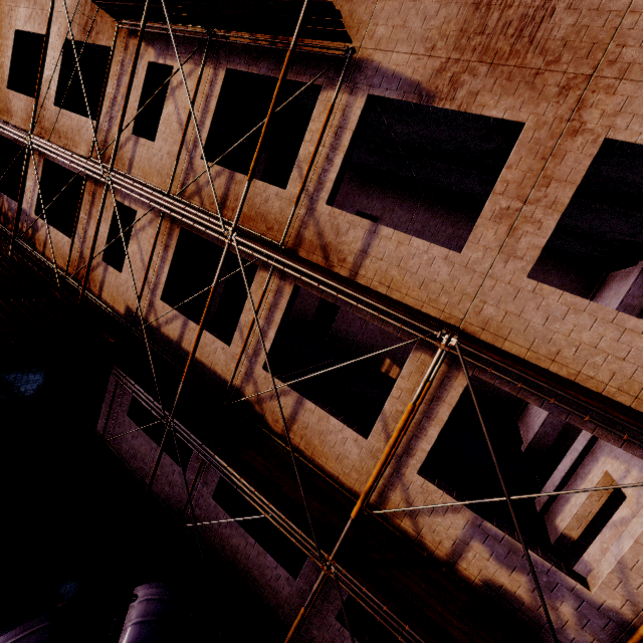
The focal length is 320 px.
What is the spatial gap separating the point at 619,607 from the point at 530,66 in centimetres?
837

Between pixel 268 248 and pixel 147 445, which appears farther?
pixel 147 445

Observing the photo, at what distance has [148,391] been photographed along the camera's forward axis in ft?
23.5

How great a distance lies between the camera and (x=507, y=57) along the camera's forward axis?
205 inches

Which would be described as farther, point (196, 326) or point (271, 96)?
point (271, 96)

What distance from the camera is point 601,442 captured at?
7.68 m

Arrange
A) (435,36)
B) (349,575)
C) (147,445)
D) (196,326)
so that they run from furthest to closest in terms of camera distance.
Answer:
1. (147,445)
2. (196,326)
3. (435,36)
4. (349,575)

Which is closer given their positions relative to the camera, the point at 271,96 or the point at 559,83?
the point at 559,83

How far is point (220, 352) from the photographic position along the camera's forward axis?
8.27 metres

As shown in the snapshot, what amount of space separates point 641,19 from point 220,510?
40.3 feet

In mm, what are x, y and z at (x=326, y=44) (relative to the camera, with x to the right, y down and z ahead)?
(93, -5717, 6641)

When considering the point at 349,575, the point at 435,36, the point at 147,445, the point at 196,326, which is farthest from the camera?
the point at 147,445

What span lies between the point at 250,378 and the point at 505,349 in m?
5.49

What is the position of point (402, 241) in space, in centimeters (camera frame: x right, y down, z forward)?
(153, -151, 607)

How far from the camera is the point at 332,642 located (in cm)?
707

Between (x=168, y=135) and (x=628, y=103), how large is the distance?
9818 millimetres

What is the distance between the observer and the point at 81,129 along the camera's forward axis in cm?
1075

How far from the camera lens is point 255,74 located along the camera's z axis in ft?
24.8

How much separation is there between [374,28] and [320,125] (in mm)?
1904

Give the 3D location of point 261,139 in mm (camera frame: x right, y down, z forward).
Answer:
(-989, -3015, 5316)

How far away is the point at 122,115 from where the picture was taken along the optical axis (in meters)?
6.98

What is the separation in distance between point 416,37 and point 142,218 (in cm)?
820

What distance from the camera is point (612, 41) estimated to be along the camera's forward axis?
15.1 feet
